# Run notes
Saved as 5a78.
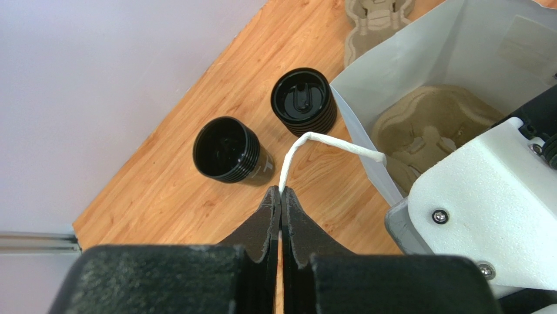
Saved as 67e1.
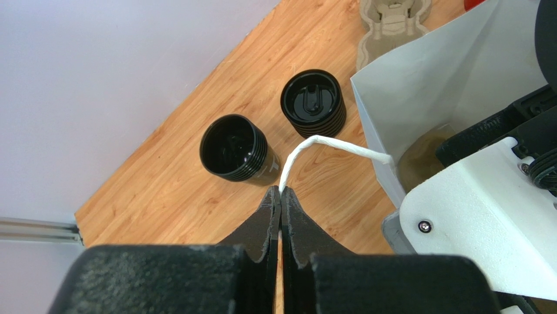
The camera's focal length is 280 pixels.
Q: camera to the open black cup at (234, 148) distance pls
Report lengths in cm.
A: about 43.4 cm
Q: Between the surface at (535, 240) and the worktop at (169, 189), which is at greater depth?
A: the worktop at (169, 189)
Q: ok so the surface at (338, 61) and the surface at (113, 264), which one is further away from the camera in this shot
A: the surface at (338, 61)
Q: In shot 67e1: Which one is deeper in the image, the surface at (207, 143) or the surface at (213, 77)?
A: the surface at (213, 77)
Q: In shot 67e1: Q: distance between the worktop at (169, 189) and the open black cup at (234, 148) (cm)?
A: about 21.7 cm
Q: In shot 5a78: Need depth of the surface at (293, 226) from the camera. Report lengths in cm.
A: about 9.2 cm
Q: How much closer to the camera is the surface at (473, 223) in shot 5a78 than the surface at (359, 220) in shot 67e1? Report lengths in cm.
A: 33.1 cm
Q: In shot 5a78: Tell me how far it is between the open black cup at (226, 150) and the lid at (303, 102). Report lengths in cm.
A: about 13.9 cm
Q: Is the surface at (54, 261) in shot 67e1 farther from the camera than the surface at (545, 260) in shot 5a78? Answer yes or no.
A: yes
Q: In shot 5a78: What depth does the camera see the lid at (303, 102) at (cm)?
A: about 43.1 cm
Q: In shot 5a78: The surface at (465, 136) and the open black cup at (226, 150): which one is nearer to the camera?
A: the surface at (465, 136)
